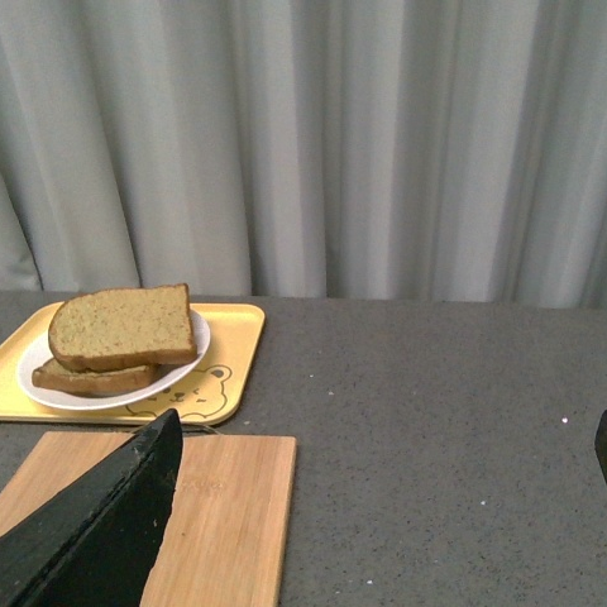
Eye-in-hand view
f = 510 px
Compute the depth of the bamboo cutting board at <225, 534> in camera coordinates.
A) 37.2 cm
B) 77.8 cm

A

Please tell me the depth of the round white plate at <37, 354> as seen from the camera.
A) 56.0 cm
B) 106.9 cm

A

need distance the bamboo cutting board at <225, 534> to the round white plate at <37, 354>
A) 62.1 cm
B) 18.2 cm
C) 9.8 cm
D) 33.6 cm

D

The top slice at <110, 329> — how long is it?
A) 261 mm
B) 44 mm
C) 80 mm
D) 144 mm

D

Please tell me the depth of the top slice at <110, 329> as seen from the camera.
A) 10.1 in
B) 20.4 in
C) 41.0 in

B

